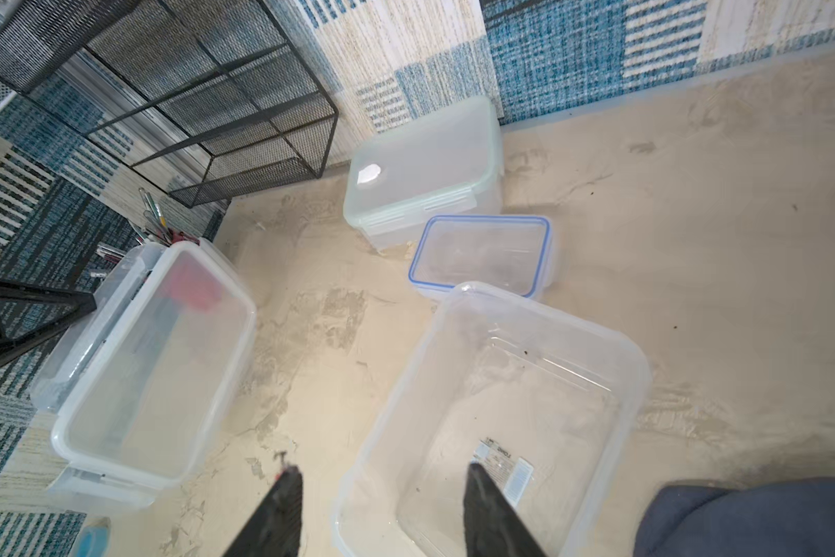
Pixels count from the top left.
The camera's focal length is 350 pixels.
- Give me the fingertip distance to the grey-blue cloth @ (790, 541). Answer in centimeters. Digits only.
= 27.7
